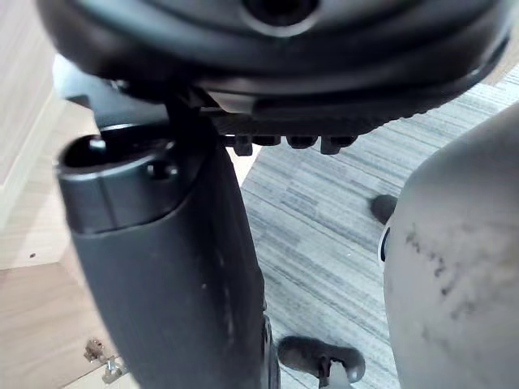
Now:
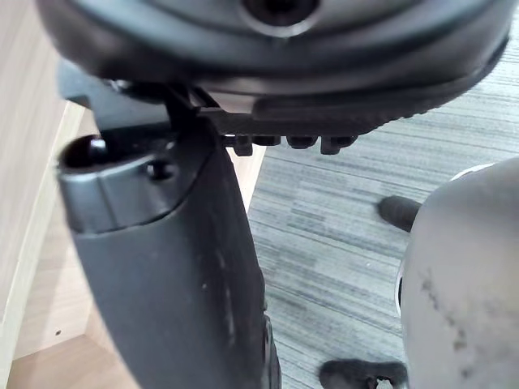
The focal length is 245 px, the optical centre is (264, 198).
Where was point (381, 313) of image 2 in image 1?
[350, 302]
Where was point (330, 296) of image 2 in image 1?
[305, 276]
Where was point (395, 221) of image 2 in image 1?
[384, 219]
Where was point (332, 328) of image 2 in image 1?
[300, 306]
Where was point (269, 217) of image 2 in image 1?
[264, 191]
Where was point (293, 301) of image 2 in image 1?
[270, 274]
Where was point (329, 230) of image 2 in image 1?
[319, 215]
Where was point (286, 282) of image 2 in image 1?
[267, 255]
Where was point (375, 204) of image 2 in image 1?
[368, 199]
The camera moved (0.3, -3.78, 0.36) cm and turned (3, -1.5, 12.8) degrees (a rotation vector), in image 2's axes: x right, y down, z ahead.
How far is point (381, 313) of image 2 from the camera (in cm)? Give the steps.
Match in image 1: (350, 302)
Lens distortion: small
Without the rotation = (350, 302) rotated by (-3, 1.5, -12.8) degrees = (382, 295)
Disparity in y = 295 - 313 = -18 px
Pixels from centre = 295 - 198 = 97 px
Depth = (focal length * move down - pixels from centre * move ahead) / disparity = (245 * (-3.78) - 97 * 0.36) / (-18) = (-926.1 - 34.92) / (-18) = -961.02 / (-18) = 53.4 cm
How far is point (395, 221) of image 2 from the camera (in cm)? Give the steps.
Match in image 1: (384, 219)
Lens distortion: small
Without the rotation = (384, 219) rotated by (-3, 1.5, -12.8) degrees = (396, 204)
Disparity in y = 204 - 221 = -17 px
Pixels from centre = 204 - 198 = 6 px
Depth = (focal length * move down - pixels from centre * move ahead) / disparity = (245 * (-3.78) - 6 * 0.36) / (-17) = (-926.1 - 2.16) / (-17) = -928.26 / (-17) = 54.6 cm
